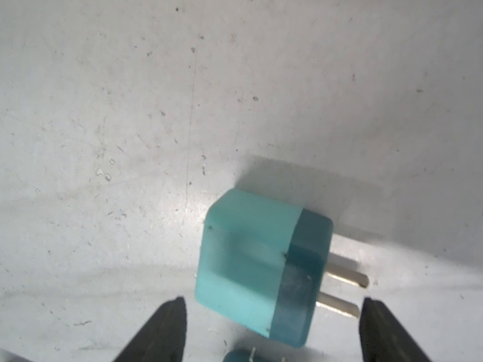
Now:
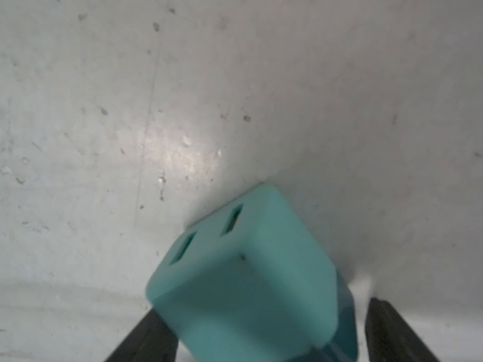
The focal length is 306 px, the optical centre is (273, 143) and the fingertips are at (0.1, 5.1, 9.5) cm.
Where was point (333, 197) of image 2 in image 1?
[324, 146]
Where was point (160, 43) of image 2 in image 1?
[196, 59]
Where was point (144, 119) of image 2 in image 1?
[189, 113]
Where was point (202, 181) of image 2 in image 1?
[230, 152]
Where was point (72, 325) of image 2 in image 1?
[141, 306]
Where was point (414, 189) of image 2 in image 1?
[381, 127]
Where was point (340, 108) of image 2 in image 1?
[315, 77]
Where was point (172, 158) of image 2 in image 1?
[208, 138]
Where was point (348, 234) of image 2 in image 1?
[341, 175]
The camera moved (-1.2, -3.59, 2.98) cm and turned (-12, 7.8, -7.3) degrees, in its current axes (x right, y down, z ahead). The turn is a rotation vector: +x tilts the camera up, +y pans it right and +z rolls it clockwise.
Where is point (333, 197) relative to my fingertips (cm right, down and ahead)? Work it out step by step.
In image 1: (324, 146)
Lens distortion: small
Without the rotation = (324, 146) rotated by (12, -7.8, 7.3) degrees = (286, 85)
Disparity in y = 85 − 197 = -112 px
Pixels from centre = 85 − 143 = -58 px
Depth = (focal length × move down − pixels from centre × move ahead) / disparity = (306 × (-3.59) − (-58) × 2.98) / (-112) = (-1098.54 − (-172.84)) / (-112) = -925.7 / (-112) = 8.3 cm
Right of the camera = (x − centre x) × depth / focal length = (333 − 273) × 8.3 / 306 = 1.6 cm
Down from the camera = (y − centre y) × depth / focal length = (197 − 143) × 8.3 / 306 = 1.5 cm
Offset = (right, down, depth) − fingertips = (1.6, 1.5, 8.3) − (0.1, 5.1, 9.5) = (1.5, -3.6, -1.2) cm
Between the fingers? no
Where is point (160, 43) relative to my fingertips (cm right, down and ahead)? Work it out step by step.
In image 1: (196, 59)
Lens distortion: small
Without the rotation = (196, 59) rotated by (12, -7.8, 7.3) degrees = (158, -35)
Disparity in y = -35 − 43 = -78 px
Pixels from centre = -35 − 143 = -178 px
Depth = (focal length × move down − pixels from centre × move ahead) / disparity = (306 × (-3.59) − (-178) × 2.98) / (-78) = (-1098.54 − (-530.44)) / (-78) = -568.1 / (-78) = 7.3 cm
Right of the camera ≈ -2.7 cm
Down from the camera ≈ -2.2 cm
Offset = (right, down, depth) − fingertips = (-2.7, -2.2, 7.3) − (0.1, 5.1, 9.5) = (-2.8, -7.3, -2.2) cm
Between the fingers? no
